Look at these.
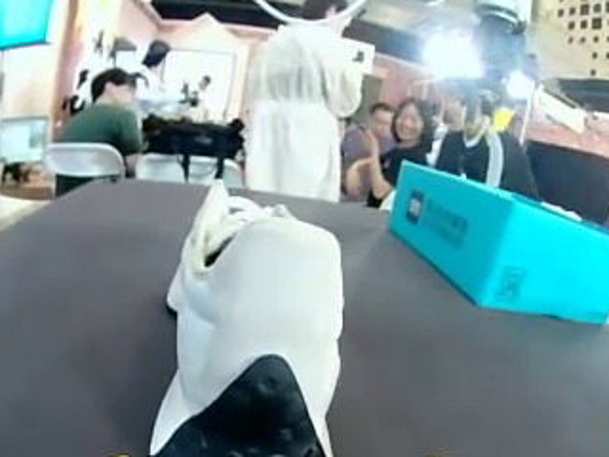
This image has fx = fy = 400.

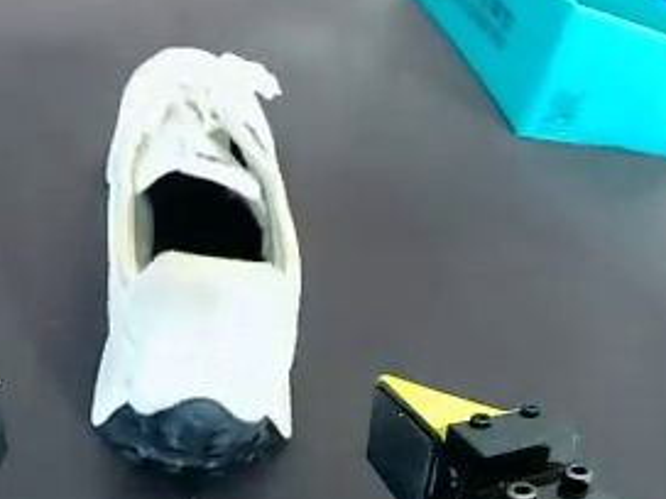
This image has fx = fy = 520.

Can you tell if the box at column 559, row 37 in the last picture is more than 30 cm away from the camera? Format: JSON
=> {"answer": true}
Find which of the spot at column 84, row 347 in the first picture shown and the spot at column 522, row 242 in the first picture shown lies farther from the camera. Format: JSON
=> {"answer": "spot at column 522, row 242 in the first picture shown"}
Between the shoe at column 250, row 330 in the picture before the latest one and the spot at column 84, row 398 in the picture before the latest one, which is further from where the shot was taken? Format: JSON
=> {"answer": "spot at column 84, row 398 in the picture before the latest one"}
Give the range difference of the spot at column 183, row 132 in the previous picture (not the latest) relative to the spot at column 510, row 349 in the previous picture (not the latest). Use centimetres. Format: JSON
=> {"answer_cm": 102.9}
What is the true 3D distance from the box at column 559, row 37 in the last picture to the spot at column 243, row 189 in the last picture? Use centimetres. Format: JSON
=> {"answer_cm": 33.7}
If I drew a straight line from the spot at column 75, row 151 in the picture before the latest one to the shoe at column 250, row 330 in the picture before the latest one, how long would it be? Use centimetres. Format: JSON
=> {"answer_cm": 181.4}
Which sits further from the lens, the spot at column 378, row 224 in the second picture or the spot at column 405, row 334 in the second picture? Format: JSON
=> {"answer": "spot at column 378, row 224 in the second picture"}
